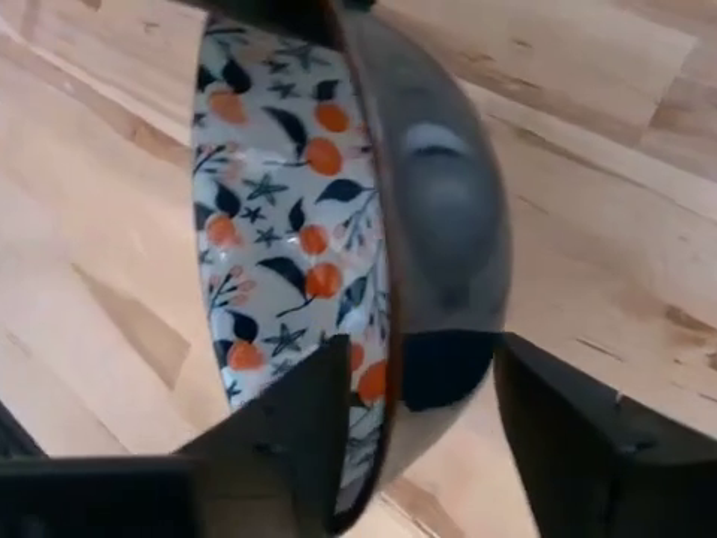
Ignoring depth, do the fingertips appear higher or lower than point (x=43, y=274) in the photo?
Lower.
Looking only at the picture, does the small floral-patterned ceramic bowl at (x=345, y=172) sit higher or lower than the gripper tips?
Higher.
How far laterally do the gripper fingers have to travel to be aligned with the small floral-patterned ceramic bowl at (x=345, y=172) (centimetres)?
2.3 centimetres left.
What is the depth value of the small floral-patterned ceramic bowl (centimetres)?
~15.8 centimetres.
